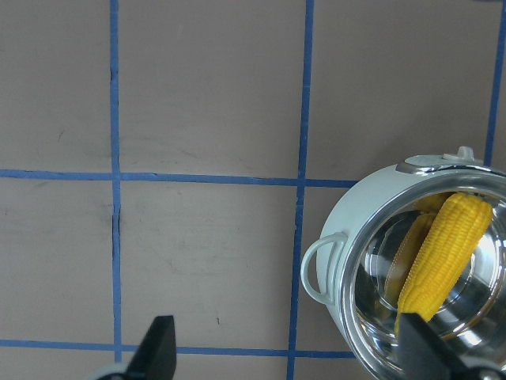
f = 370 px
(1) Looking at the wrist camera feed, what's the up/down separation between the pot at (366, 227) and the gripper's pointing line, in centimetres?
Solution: 0.4 up
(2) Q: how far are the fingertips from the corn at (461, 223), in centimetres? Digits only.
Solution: 31.0
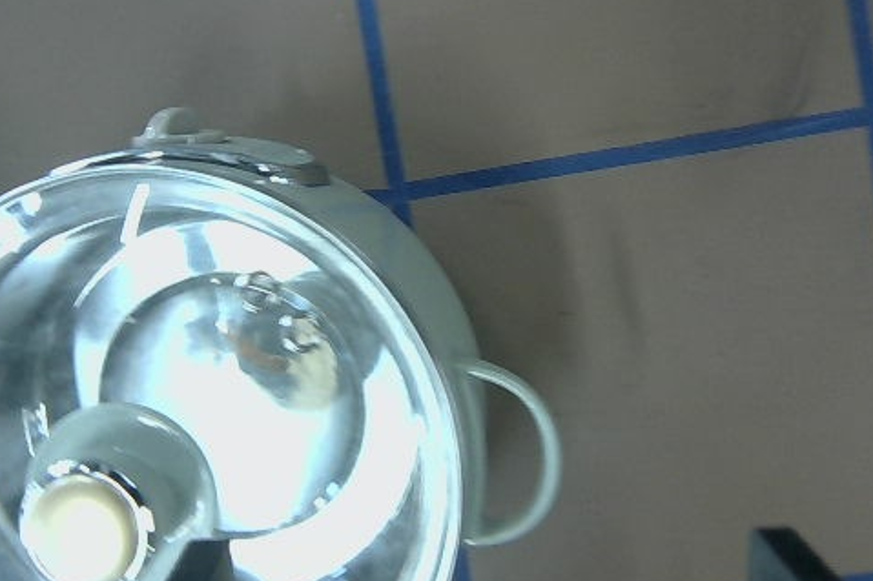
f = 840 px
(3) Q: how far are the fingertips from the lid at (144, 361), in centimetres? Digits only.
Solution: 29.8
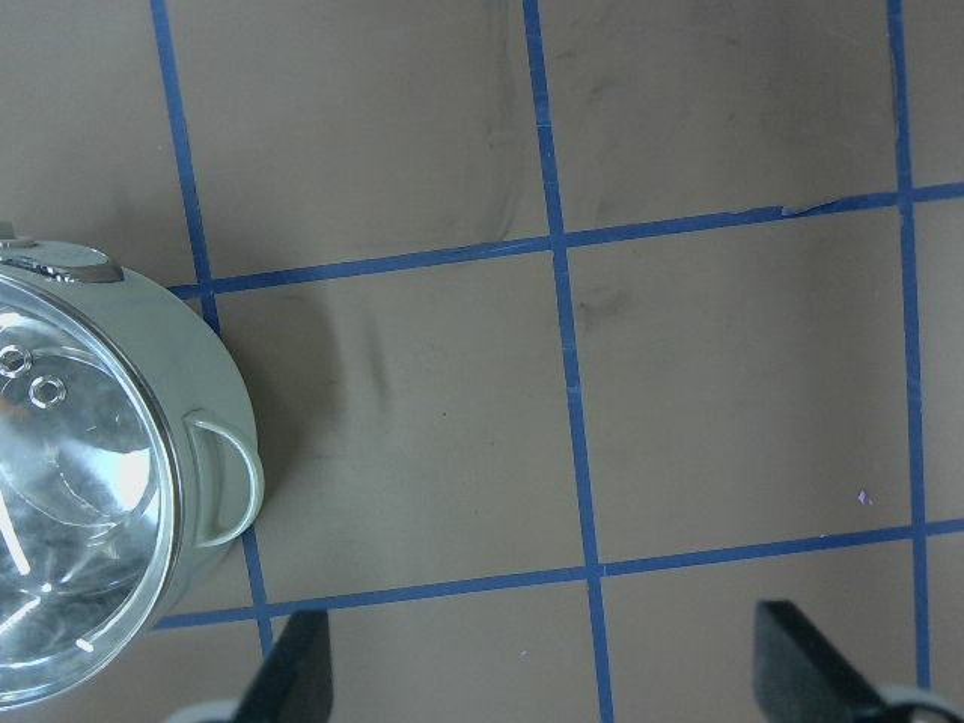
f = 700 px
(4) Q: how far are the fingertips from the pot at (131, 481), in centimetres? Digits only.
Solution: 36.6
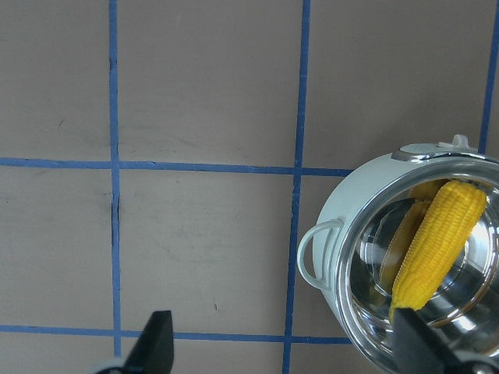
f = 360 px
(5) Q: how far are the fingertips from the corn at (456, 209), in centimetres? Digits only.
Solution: 31.1
